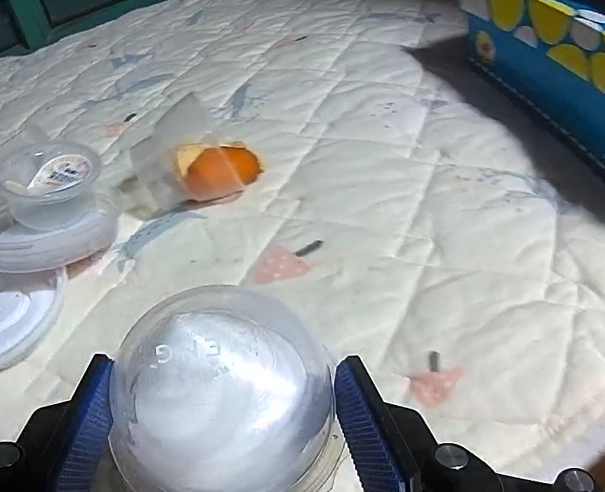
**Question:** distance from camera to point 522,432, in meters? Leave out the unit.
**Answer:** 0.155

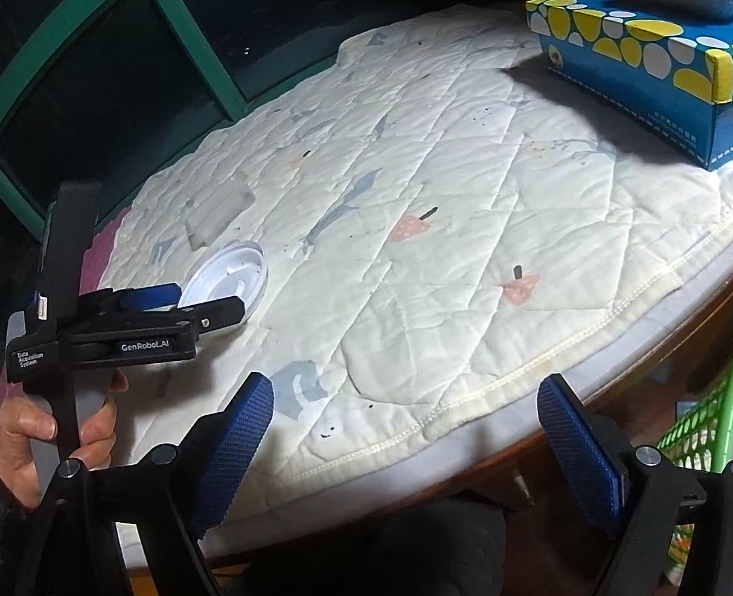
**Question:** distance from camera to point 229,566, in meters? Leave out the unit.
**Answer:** 0.181

